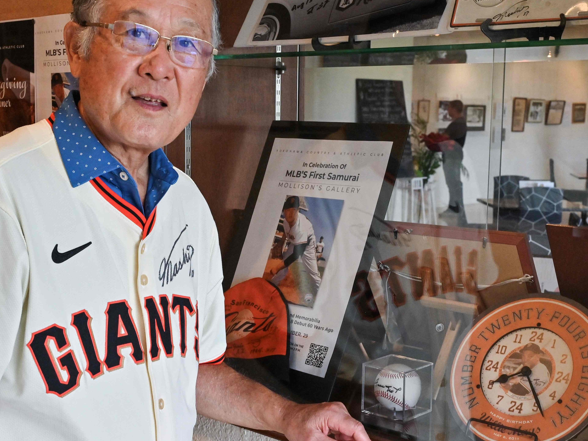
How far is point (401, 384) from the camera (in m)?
1.121
